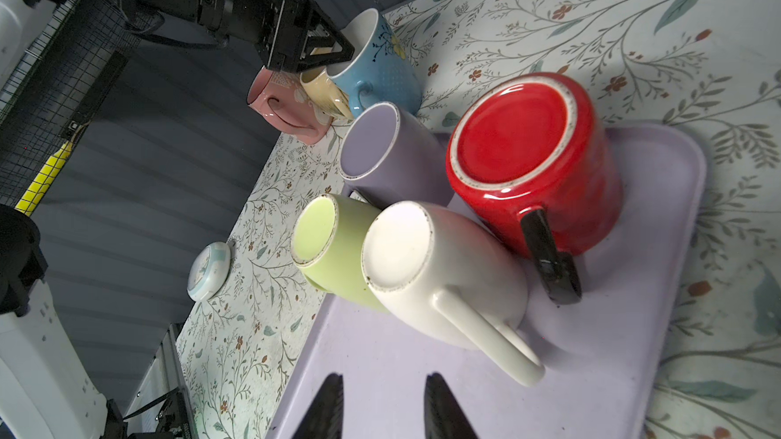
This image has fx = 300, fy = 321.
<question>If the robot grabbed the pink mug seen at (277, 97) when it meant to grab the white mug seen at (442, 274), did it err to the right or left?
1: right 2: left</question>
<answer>2</answer>
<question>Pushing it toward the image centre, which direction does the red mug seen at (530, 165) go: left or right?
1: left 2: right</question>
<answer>1</answer>
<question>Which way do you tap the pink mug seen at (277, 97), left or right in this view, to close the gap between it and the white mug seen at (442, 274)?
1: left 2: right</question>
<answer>2</answer>
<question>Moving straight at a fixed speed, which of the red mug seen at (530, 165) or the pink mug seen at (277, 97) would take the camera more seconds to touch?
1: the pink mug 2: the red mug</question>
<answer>1</answer>
